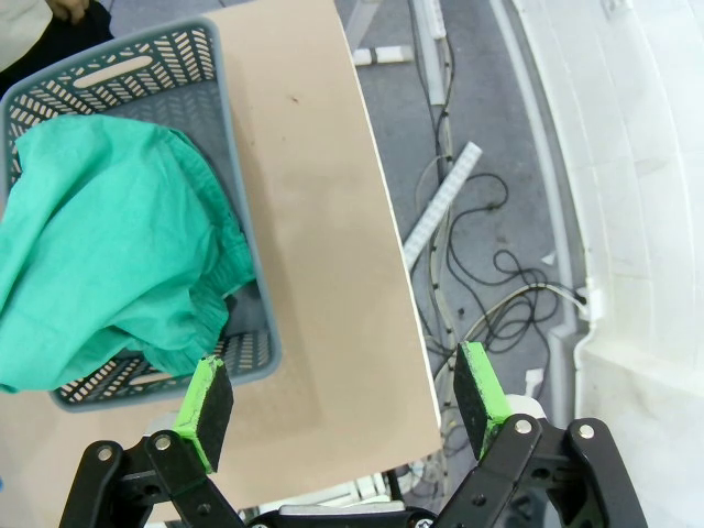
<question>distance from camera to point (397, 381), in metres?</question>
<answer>approx. 0.457 metres</answer>
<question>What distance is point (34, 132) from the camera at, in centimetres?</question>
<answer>approx. 26.2 centimetres</answer>
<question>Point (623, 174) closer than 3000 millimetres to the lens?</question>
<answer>yep</answer>
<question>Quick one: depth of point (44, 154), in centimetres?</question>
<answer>approx. 25.0 centimetres</answer>
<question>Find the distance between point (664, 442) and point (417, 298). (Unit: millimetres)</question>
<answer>approx. 1050 millimetres</answer>
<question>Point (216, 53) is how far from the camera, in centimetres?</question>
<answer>approx. 27.1 centimetres</answer>
